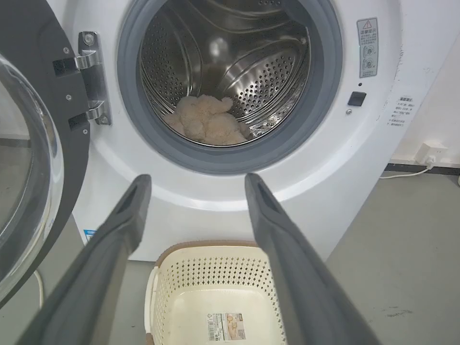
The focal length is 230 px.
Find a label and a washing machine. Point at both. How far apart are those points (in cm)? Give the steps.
Label: at (366, 24), depth ≈ 30.5 cm
Washing machine: at (70, 72), depth ≈ 30.4 cm
Difference in the image plane ≈ 40.2 cm
Depth difference = 30.5 − 30.4 = 0.1 cm
Straight-line distance = √(difference in the image plane² + depth difference²) = √(40.2² + 0.1²) = 40.2 cm
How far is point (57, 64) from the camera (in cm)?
28.6
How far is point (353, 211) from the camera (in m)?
0.475
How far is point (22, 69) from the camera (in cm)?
24.5
